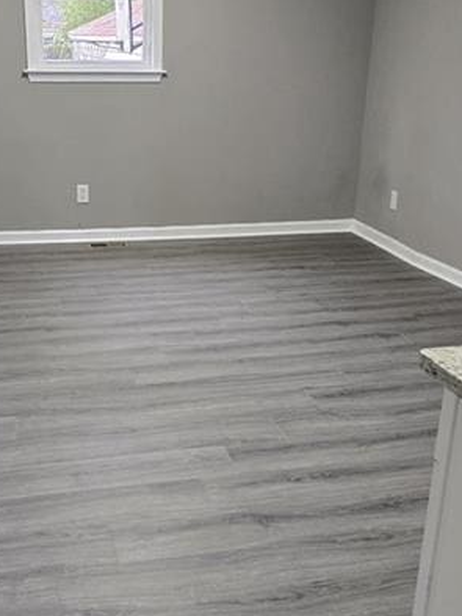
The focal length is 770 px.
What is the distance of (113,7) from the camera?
16.4 feet

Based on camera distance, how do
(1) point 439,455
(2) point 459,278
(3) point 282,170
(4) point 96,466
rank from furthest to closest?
(3) point 282,170, (2) point 459,278, (4) point 96,466, (1) point 439,455

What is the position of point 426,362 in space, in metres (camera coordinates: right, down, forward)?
(0.31, 0.09, 1.25)

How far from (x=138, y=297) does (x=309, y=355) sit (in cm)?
113

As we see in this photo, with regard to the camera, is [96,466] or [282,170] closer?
[96,466]

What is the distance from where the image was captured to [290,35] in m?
5.30

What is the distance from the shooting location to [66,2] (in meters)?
4.86

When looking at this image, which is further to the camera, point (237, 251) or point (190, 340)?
point (237, 251)

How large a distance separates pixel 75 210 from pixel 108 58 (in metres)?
1.03

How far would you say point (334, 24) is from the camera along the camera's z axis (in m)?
5.38

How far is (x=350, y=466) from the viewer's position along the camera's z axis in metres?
2.64

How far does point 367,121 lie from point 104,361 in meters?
3.13

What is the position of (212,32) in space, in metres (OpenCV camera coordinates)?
(-0.13, -1.83, 5.13)

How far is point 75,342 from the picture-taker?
11.7 ft

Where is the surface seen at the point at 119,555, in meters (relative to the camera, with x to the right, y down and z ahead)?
(-0.31, 0.69, 2.12)

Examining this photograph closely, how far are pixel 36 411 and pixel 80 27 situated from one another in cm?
307

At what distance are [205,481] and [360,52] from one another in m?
3.93

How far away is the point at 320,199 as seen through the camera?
18.8ft

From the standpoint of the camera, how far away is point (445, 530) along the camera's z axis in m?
1.25

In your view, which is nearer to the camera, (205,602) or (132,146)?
(205,602)

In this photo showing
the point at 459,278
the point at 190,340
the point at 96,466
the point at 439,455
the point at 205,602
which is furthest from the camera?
the point at 459,278

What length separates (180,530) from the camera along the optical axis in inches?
88.5

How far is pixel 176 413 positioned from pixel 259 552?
2.84 ft
